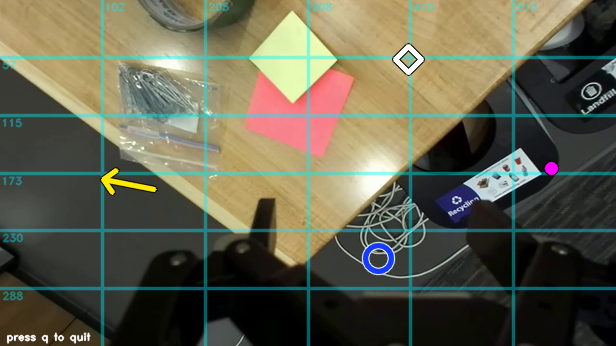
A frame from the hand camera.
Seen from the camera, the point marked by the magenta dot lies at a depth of 73.4 centimetres.
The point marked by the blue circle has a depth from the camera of 158.5 centimetres.
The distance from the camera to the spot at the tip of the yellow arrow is 165.9 centimetres.
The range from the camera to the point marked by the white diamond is 27.4 centimetres.
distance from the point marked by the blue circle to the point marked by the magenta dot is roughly 95.7 centimetres
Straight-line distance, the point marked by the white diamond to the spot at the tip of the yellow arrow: 173.5 centimetres.
